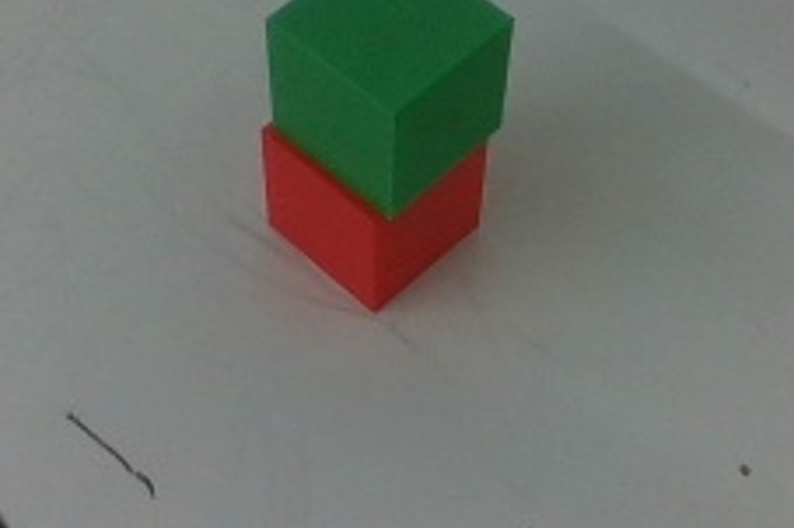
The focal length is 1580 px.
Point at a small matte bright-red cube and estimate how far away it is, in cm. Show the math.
Location: (369, 250)
Opposite edges: (271, 214), (469, 230)
Apparent size = √((469 - 271)² + (230 - 214)²) = 199 px
Actual size ≈ 6.4 cm
Depth = focal length × actual size / apparent size = 1580 × 6.4 / 199 = 50.8 cm
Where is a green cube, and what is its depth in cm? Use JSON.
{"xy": [386, 43], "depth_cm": 43.5}
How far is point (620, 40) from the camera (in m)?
0.571
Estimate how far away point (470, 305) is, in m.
0.508
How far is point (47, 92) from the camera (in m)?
0.551
